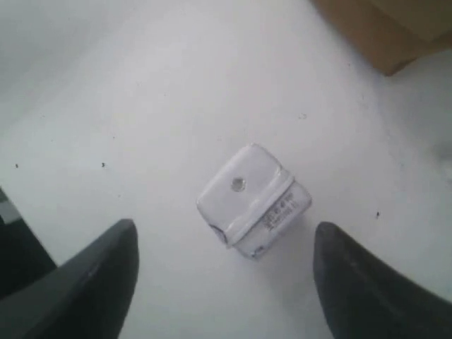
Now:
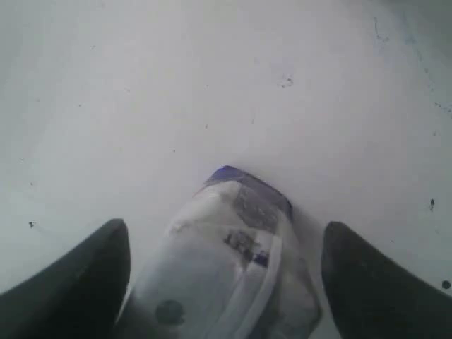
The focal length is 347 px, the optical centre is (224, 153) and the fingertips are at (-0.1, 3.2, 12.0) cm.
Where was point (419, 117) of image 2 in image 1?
[377, 158]
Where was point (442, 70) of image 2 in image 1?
[396, 134]
